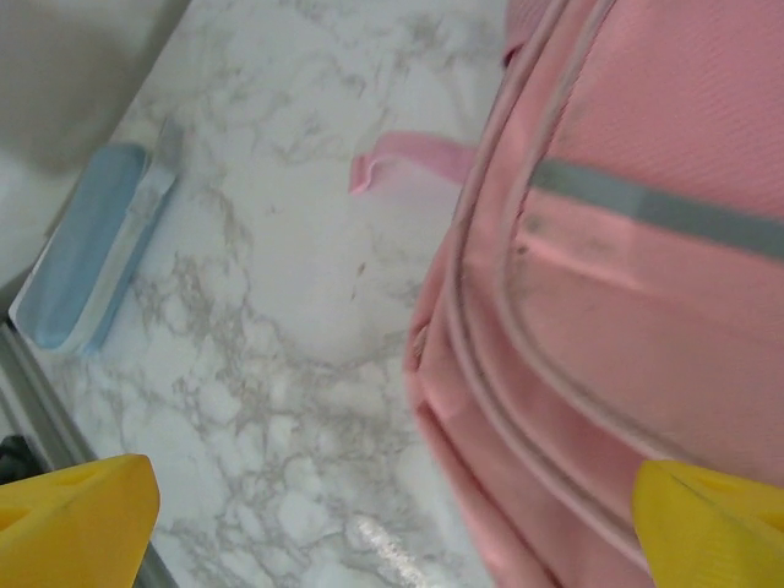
the pink strap located at (x=412, y=143) L-R distance from jaws - right by 0.01 metres
EE-frame vertical error the pink strap located at (x=412, y=143) - up by 0.04 metres
